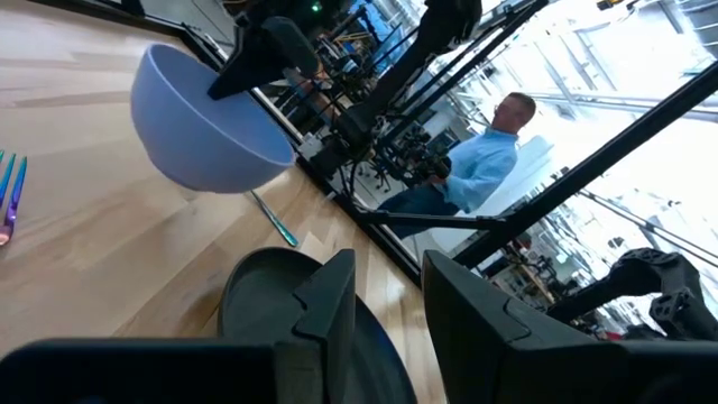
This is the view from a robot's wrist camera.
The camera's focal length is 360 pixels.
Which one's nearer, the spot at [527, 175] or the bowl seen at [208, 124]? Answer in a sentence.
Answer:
The bowl seen at [208, 124] is nearer the lens.
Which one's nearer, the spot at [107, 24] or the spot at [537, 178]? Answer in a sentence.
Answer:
The spot at [107, 24] is nearer the lens.
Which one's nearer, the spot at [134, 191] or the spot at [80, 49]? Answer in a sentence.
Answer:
The spot at [134, 191] is nearer the lens.
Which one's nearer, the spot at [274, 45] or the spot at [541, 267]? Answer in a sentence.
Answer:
The spot at [274, 45] is nearer the lens.
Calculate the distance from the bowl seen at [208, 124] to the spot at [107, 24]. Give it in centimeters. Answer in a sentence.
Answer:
It comes to 40.5 cm.
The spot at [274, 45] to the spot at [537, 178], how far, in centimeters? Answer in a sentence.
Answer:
The distance is about 413.9 cm.
